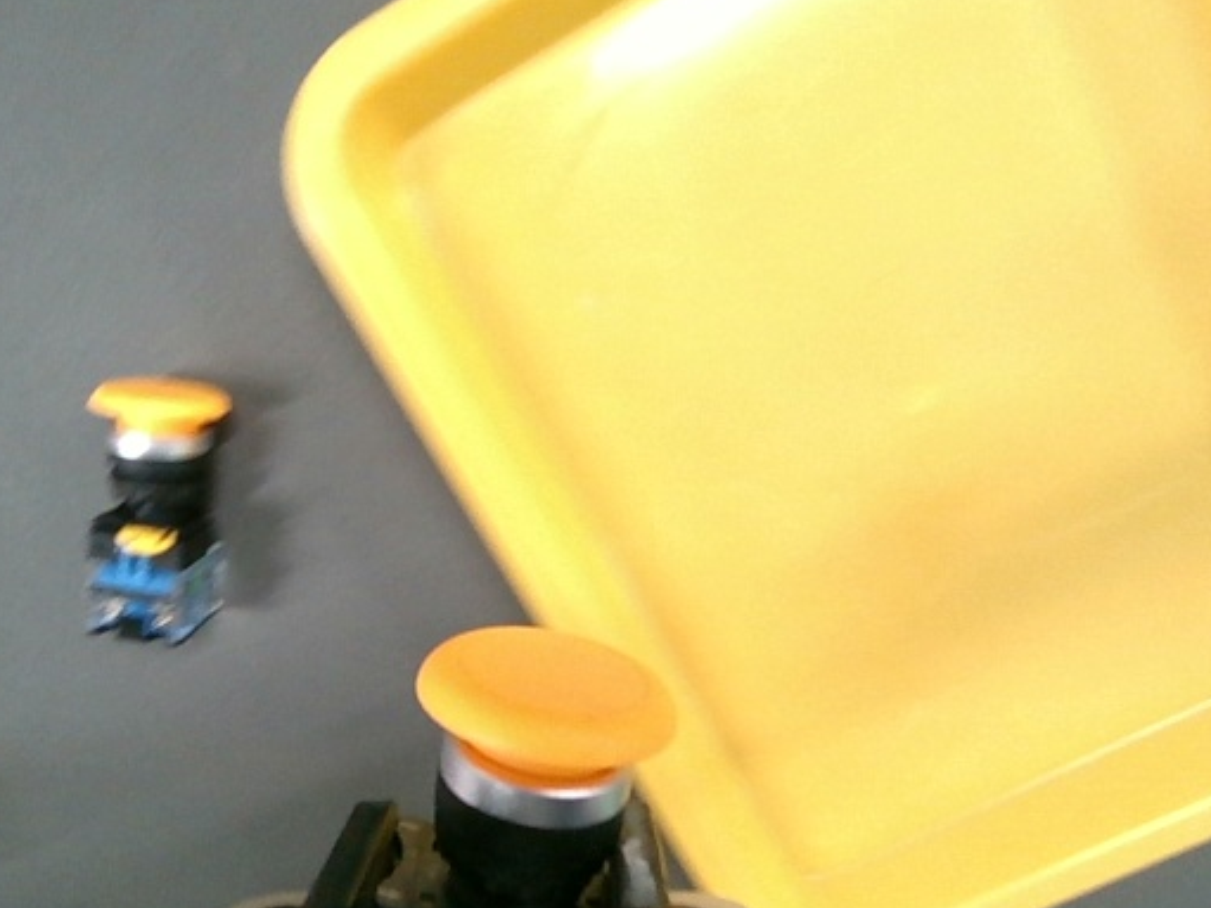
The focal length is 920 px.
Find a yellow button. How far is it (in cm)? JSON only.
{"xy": [548, 705], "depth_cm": 13.5}
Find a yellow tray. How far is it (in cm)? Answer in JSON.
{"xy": [828, 321], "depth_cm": 27.9}
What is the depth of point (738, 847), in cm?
30.6
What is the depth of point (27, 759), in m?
0.338
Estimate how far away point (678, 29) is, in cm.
25.9
